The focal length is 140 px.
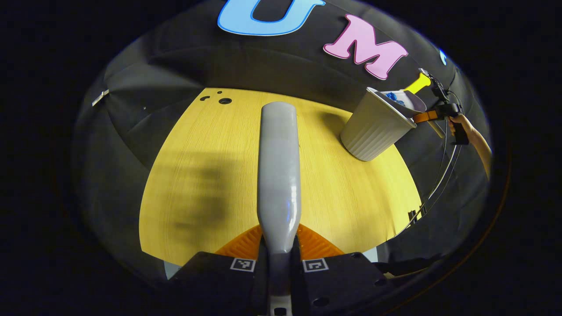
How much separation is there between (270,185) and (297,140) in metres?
0.050

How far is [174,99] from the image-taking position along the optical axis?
0.390 m

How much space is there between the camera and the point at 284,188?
104mm

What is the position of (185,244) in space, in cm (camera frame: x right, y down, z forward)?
(-19.3, 19.3, 18.5)

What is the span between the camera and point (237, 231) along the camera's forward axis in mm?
239

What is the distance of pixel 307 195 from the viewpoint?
0.330 m

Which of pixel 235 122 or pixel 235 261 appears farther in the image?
pixel 235 122

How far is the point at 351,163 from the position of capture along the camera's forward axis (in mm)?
438

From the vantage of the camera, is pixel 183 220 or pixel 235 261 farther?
pixel 183 220

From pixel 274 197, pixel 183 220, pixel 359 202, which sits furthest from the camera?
pixel 359 202

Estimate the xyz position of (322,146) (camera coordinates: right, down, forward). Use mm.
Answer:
(138, -54, 450)

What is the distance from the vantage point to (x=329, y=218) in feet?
0.998

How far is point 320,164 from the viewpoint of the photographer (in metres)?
0.402

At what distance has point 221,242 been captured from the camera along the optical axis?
0.706ft

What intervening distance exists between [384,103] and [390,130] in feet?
0.306

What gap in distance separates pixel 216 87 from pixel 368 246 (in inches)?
35.19

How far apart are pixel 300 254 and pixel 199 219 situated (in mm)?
243
